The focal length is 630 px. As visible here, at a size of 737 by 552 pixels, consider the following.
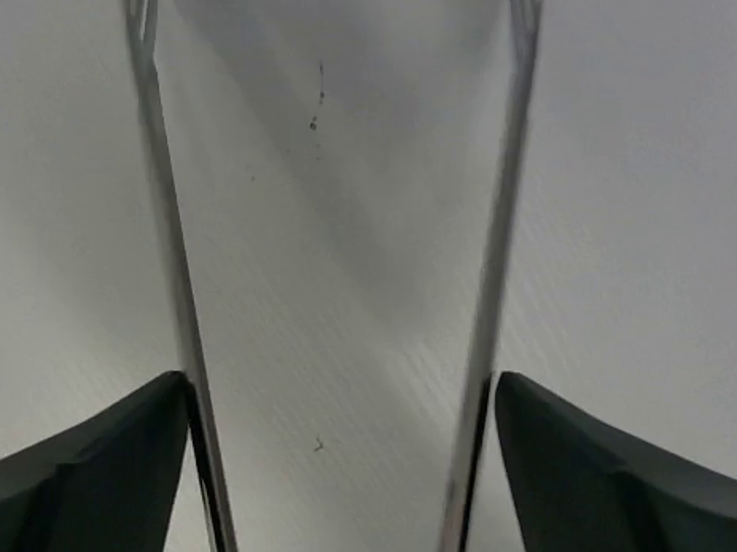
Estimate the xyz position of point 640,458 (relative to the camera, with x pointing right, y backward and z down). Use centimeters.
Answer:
(4.1, -9.2, 2.7)

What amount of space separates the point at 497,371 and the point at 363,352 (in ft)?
0.173

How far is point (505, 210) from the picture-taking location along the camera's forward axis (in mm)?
233

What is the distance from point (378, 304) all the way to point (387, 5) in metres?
0.105

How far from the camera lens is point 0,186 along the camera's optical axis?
0.215m

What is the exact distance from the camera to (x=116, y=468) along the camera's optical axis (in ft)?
0.330

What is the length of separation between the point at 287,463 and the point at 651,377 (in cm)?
14.8

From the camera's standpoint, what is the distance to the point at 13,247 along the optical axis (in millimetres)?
218

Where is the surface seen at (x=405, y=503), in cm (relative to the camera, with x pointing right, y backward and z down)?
(1.5, -24.6, 9.1)

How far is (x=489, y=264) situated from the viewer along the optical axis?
235 mm

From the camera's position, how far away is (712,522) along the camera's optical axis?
0.207ft

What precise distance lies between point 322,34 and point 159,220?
86 mm

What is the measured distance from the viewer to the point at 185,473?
0.236 m

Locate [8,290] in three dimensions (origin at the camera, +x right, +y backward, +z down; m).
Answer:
(-0.130, -0.220, 0.005)

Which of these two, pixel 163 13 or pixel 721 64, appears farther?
pixel 721 64

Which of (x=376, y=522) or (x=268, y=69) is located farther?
(x=376, y=522)

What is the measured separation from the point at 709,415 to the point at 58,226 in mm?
261

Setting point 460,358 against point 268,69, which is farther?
point 460,358

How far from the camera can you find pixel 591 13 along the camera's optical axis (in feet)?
0.739

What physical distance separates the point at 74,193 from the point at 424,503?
0.177 m

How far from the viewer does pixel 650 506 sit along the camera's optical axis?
7.5 centimetres
